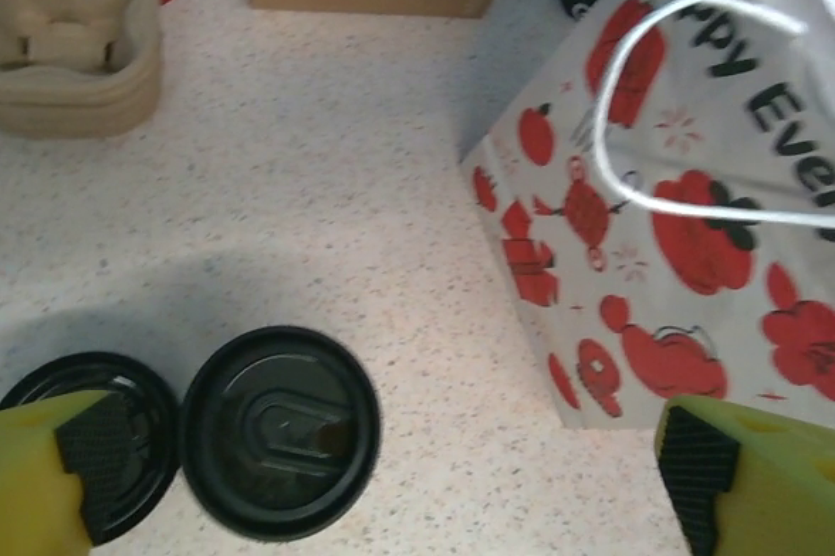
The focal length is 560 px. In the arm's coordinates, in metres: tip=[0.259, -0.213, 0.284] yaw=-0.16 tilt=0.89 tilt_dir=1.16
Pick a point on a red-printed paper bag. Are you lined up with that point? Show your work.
Red-printed paper bag: at (666, 206)
Going straight down, the gripper lands at: (283, 430)
Gap right in the image ~ 0.116 m
Gap up in the image ~ 0.073 m
Image right, in the arm's axes = (cos(yaw), sin(yaw)) = (cos(-0.16), sin(-0.16)) = (0.987, -0.159)
Image up, in the arm's axes = (-sin(yaw), cos(yaw)) = (0.159, 0.987)
Move = gap right * image right + gap up * image up = 0.116 * (0.987, -0.159) + 0.073 * (0.159, 0.987) = (0.126, 0.054) m
Goal = tip + move = (0.259, -0.213) + (0.126, 0.054) = (0.385, -0.159) m
Length of the move = sqrt(0.126**2 + 0.054**2) = 0.137 m
Lined up (within 0.02 m)? 0.137 >= 0.02, so no
